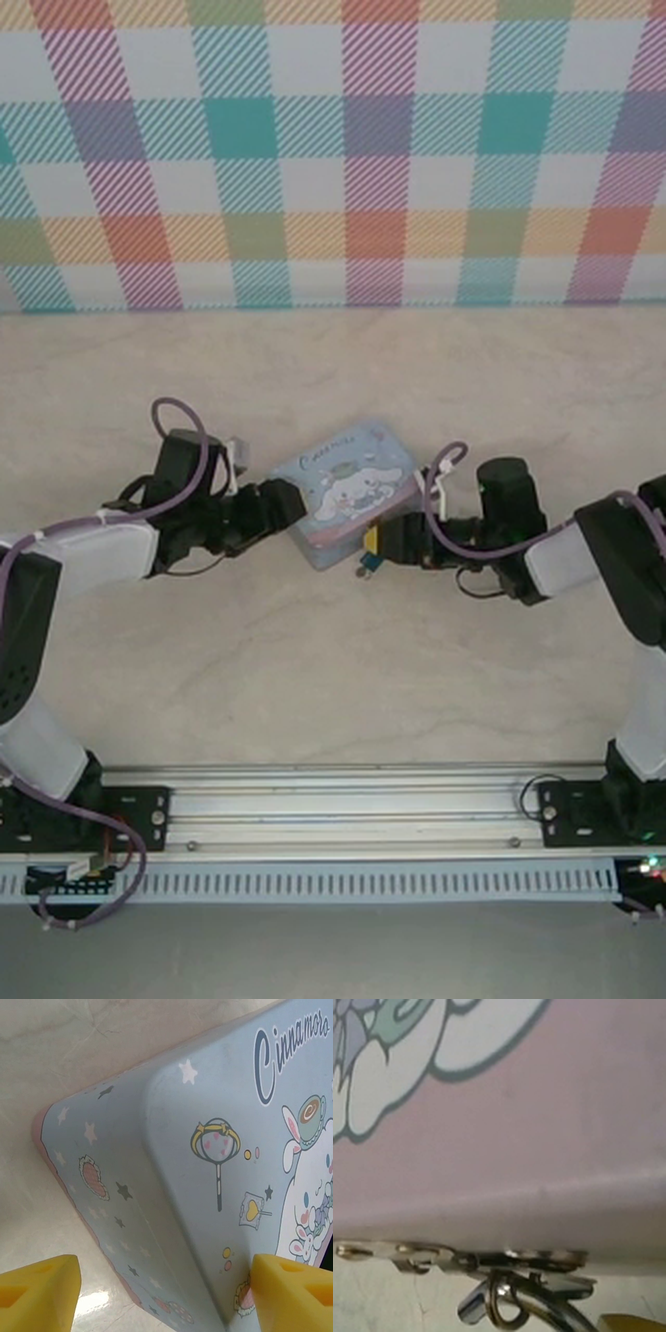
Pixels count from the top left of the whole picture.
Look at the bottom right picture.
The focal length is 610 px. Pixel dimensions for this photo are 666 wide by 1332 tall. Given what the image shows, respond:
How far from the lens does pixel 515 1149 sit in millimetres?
40

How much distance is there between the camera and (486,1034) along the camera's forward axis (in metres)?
0.045

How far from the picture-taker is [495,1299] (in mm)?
78

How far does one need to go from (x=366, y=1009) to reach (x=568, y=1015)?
34mm

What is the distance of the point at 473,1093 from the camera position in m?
0.045

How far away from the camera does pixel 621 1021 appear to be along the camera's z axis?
0.114 ft

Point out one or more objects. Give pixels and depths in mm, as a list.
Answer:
- clasp (423, 1254): 69 mm

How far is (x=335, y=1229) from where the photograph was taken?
64 millimetres

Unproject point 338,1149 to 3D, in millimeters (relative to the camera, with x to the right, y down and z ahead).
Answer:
(-17, -2, 64)

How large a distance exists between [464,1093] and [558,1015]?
0.010 meters

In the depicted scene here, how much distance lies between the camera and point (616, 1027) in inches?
1.37

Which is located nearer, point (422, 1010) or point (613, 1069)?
point (613, 1069)

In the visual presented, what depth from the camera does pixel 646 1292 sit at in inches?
4.80

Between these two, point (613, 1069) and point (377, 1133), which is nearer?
point (613, 1069)

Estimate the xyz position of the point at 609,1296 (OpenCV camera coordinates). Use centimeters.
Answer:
(2.2, 2.6, 12.9)

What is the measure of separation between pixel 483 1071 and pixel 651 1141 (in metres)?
0.017
